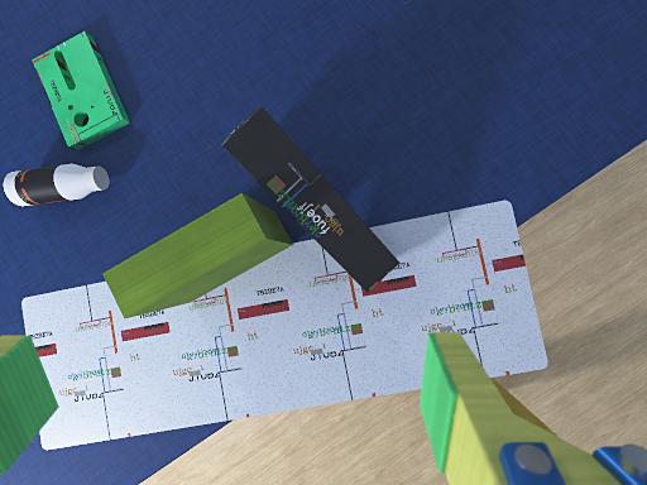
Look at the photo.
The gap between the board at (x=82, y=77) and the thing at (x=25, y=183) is 2.7 cm.
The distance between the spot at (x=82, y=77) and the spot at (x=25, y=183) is 15.5 cm.
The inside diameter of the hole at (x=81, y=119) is 2.1 cm.
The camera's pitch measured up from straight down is 6 degrees.
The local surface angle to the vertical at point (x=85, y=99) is 89 degrees.
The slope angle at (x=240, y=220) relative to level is 0 degrees.
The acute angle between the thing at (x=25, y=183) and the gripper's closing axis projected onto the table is 5 degrees.
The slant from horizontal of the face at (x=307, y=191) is 29 degrees.
